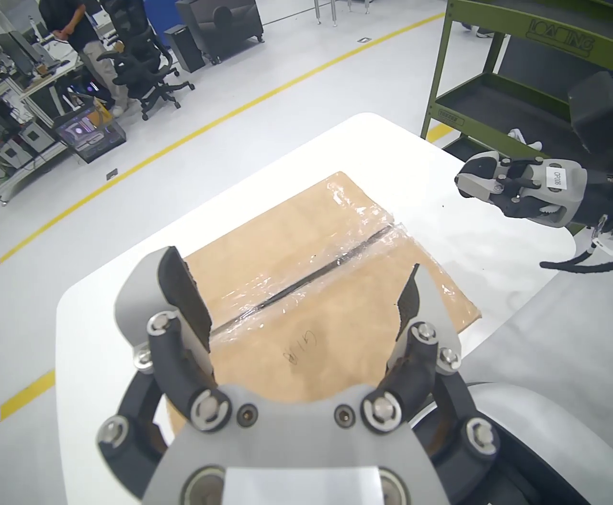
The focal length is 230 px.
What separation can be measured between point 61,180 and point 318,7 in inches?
151.15

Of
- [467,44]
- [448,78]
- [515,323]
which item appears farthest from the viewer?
[467,44]

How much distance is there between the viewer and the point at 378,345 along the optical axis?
0.207 m

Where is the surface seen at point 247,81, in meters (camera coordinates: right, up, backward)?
(-0.554, 1.917, -2.443)

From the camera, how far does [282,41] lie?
2884 millimetres

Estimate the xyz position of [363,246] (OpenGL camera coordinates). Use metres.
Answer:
(0.072, 0.009, -0.253)

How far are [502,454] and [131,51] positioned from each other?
3.536 m

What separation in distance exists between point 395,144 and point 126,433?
0.670 m

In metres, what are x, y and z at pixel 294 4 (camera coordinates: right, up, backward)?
(-0.060, 4.411, -3.702)

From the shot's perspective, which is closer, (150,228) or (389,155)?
(389,155)

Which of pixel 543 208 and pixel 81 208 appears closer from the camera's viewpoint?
pixel 543 208

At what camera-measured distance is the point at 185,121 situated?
222.6cm

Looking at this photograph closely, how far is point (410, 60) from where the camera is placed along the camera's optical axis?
2050 mm

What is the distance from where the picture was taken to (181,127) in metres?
2.185

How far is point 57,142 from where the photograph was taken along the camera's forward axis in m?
2.284

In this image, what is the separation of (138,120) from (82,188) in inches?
41.76

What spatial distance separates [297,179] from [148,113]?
298.3 centimetres

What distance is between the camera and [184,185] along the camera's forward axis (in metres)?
1.715

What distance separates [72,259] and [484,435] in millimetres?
2248

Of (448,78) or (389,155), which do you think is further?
(448,78)

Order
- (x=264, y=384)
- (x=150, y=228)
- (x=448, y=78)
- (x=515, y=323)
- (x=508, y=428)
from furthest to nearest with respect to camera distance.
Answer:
(x=448, y=78), (x=150, y=228), (x=515, y=323), (x=508, y=428), (x=264, y=384)

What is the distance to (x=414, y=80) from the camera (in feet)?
6.112

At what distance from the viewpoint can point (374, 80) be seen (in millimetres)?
1978
